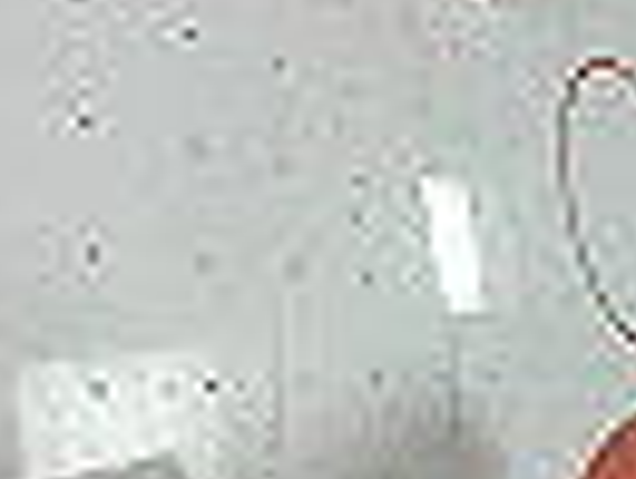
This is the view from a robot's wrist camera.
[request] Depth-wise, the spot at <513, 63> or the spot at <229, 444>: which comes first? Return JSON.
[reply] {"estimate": "spot at <229, 444>"}
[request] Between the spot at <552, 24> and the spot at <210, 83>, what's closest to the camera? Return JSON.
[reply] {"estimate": "spot at <210, 83>"}
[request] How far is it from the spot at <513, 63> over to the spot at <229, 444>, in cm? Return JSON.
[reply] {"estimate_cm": 19.7}
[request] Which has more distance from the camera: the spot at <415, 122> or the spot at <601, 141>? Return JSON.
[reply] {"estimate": "spot at <601, 141>"}
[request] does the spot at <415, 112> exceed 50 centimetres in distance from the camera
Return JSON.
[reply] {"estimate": false}
